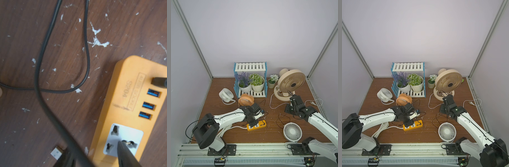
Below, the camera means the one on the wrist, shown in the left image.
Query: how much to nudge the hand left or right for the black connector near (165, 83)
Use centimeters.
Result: About 5.5 centimeters right.
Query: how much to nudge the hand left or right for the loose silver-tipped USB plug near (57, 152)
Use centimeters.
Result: About 5.2 centimeters left.
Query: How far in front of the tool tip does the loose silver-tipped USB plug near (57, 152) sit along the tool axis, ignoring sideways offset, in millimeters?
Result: 13 millimeters or so.
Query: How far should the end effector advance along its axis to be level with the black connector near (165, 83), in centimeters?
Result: 0.6 centimeters or so.
